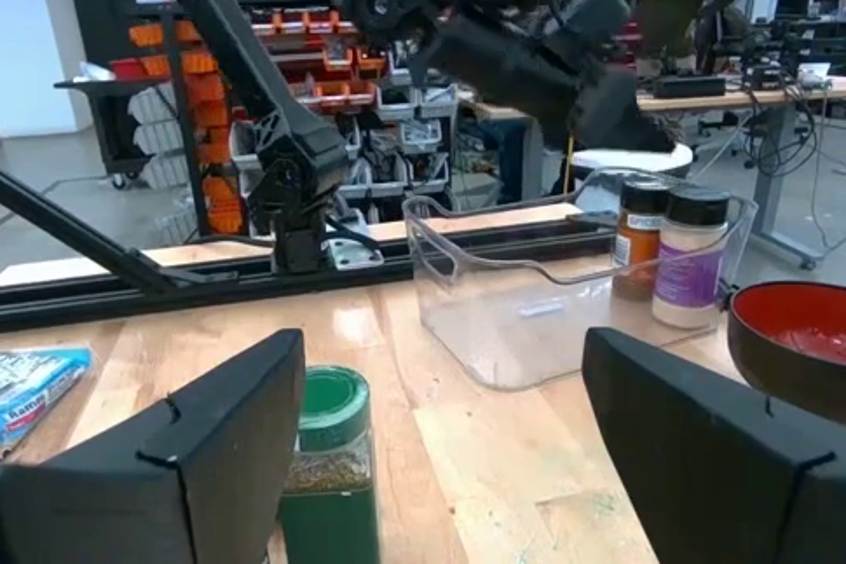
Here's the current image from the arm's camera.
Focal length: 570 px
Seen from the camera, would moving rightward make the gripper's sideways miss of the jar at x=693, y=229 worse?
No
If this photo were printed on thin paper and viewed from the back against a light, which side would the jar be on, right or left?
Left
